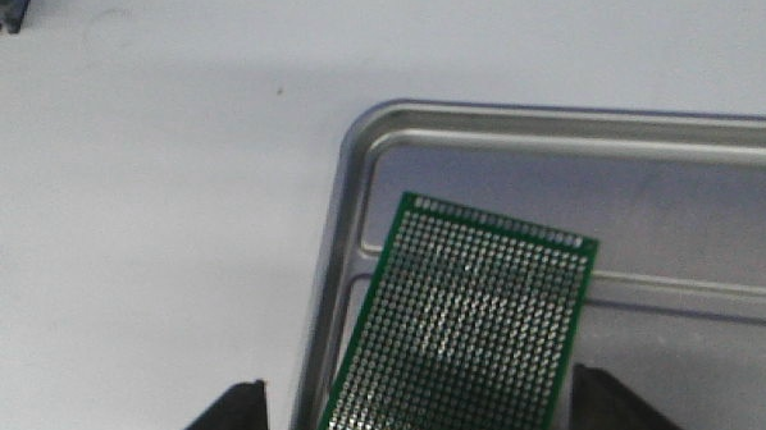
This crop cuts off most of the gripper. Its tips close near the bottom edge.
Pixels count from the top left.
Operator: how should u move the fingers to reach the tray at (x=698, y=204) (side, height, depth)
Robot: Right 8 cm, then up 2 cm, then forward 8 cm.
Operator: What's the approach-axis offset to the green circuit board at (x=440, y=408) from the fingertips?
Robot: 5 cm.
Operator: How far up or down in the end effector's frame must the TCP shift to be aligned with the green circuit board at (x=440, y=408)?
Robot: Down 3 cm.
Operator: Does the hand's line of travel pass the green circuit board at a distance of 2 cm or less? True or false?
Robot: False.
